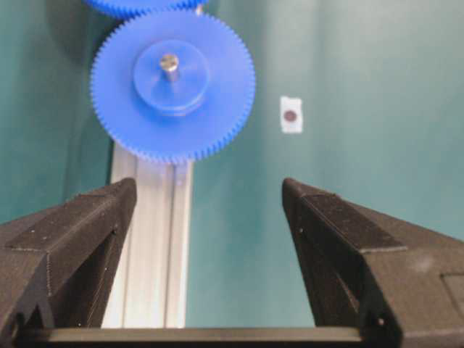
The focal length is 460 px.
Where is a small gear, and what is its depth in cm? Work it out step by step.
Location: (172, 83)
Opposite edges: (90, 87), (254, 87)
Size in pixels = 254 - 90 = 164 px
Actual size ≈ 11.9 cm
Depth = focal length * actual size / size in pixels = 460 * 11.9 / 164 = 33.4 cm
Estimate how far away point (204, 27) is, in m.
0.349
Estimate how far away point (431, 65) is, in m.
0.399
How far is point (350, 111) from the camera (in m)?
0.388
